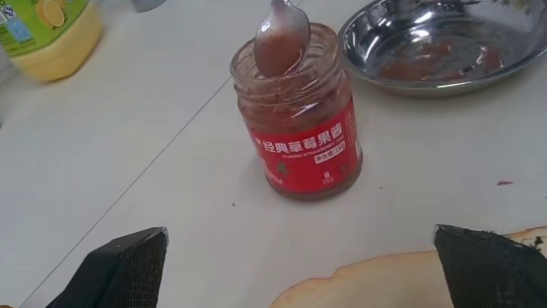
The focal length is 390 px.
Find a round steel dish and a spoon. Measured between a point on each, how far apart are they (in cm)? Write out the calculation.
Round steel dish: pixel (447, 37), depth: about 28.2 cm
Spoon: pixel (283, 37), depth: about 17.4 cm
Offset across the image: about 13.3 cm
Depth offset = 28.2 - 17.4 = 10.8 cm
Total distance = sqrt(offset across the image^2 + depth offset^2) = sqrt(13.3^2 + 10.8^2) = 17.1 cm
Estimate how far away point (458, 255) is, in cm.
9.2
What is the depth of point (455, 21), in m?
0.29
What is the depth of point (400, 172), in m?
0.21
